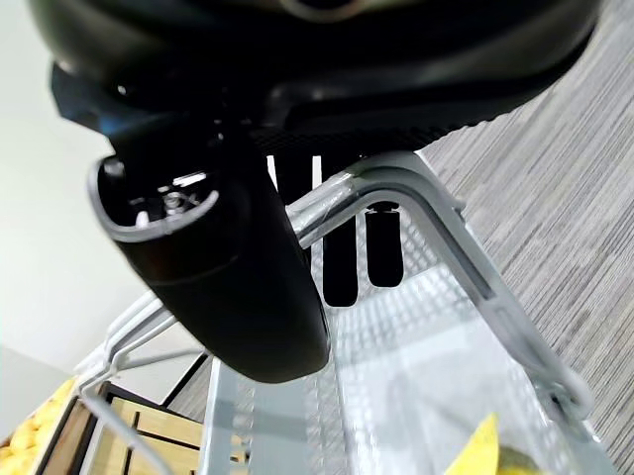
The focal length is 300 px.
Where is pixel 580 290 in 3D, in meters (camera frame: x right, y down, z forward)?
(0.580, 0.095, 0.654)

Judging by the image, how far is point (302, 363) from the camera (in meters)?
0.08

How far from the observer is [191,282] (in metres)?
0.06

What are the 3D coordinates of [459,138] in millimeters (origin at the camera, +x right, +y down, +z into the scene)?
(663, -506, 1385)

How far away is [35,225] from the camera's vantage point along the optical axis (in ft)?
3.39

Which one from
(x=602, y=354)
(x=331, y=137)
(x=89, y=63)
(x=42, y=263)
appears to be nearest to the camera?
(x=89, y=63)

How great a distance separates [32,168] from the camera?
944 mm

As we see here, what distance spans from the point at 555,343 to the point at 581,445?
0.63 m

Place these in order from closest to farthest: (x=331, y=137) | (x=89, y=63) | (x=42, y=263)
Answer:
(x=89, y=63)
(x=331, y=137)
(x=42, y=263)

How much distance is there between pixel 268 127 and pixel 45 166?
1.27 metres

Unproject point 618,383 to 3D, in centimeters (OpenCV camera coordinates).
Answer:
(54.0, 24.3, 52.2)

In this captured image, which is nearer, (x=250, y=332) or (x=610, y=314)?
(x=250, y=332)

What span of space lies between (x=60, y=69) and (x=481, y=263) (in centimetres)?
10.6

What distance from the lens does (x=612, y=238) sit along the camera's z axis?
0.66m

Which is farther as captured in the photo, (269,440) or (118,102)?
(269,440)

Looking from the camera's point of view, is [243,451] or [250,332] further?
[243,451]

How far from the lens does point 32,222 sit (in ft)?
3.36

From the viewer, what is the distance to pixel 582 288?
65.2cm

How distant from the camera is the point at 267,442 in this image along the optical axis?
0.29 metres

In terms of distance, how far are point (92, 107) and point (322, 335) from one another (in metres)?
0.07

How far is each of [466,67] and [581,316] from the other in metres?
0.81

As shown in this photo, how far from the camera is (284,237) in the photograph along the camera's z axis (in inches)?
2.56

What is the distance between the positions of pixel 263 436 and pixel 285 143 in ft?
1.00
